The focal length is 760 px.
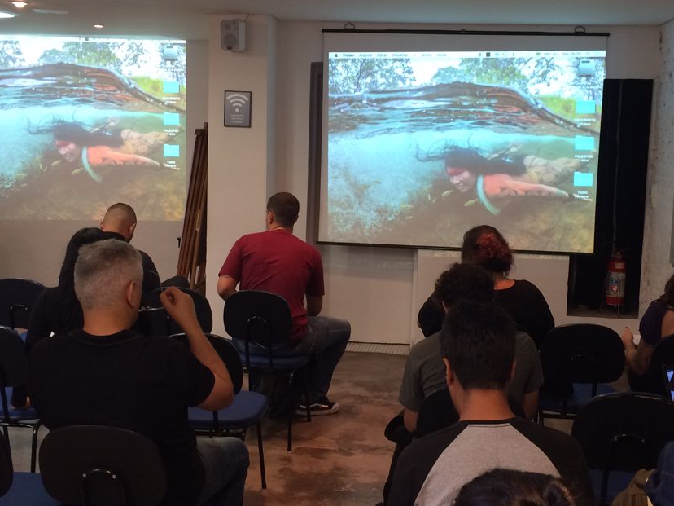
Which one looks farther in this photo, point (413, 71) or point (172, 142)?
point (172, 142)

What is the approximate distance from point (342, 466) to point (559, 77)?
3725 millimetres

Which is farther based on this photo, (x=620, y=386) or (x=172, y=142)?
(x=172, y=142)

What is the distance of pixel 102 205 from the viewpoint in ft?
25.7

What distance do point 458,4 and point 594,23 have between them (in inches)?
52.7

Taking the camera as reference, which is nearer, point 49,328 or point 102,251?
point 102,251

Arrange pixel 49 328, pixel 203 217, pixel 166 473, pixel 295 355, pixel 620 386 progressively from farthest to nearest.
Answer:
1. pixel 203 217
2. pixel 620 386
3. pixel 295 355
4. pixel 49 328
5. pixel 166 473

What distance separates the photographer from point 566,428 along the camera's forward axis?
4560mm

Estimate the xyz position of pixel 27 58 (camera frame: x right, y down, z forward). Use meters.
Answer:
(-3.14, -1.97, 7.66)

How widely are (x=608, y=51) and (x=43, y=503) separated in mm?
5367

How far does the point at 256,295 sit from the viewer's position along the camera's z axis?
12.6 feet

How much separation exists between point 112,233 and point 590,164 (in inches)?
157

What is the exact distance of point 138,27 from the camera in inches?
265

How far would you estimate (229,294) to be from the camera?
4311 mm

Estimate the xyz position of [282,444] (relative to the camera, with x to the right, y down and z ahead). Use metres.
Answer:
(-0.30, 1.05, 4.17)

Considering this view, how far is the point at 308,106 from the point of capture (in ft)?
21.0

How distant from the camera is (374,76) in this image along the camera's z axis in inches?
246

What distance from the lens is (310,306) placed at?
4472mm

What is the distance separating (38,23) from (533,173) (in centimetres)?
451

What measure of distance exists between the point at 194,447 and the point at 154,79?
589 centimetres

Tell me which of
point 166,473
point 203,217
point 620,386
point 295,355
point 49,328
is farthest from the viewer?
point 203,217

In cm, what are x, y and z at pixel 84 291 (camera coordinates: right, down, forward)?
(-74, 11, 222)

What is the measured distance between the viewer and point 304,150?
21.1 feet
